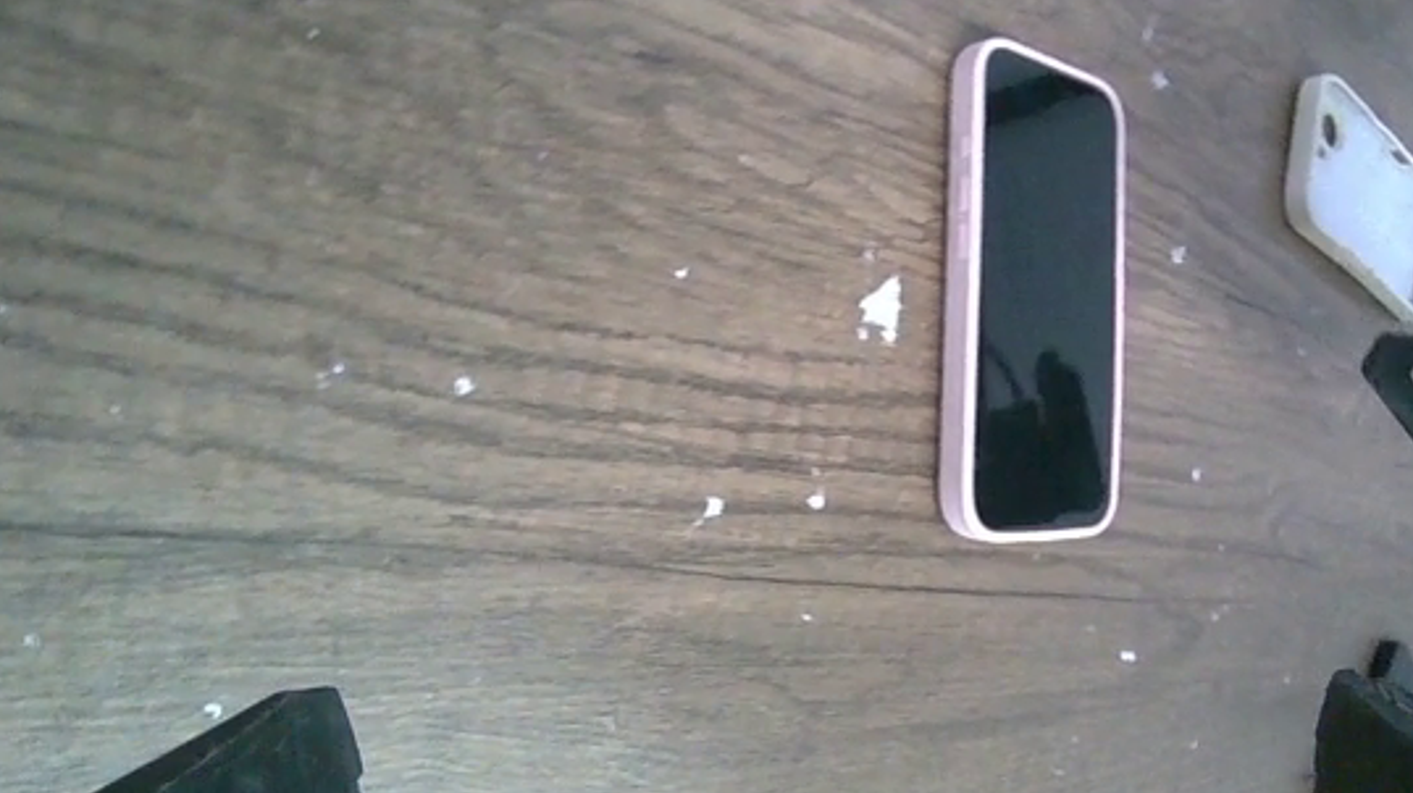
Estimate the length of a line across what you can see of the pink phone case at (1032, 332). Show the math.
Physical size ≈ 15.1 cm
Endpoints: (1028, 543), (1038, 54)
Apparent size = sqrt((1038 - 1028)^2 + (543 - 54)^2) = 489 px
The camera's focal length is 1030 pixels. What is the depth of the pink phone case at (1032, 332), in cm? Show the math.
Depth = focal length * physical size / apparent size = 1030 * 15.1 / 489 = 31.8 cm
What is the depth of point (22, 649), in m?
0.163
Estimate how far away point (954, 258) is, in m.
0.303
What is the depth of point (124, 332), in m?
0.173
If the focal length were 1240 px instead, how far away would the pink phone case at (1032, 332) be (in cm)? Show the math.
Depth = focal length * physical size / apparent size = 1240 * 15.1 / 489 = 38.3 cm
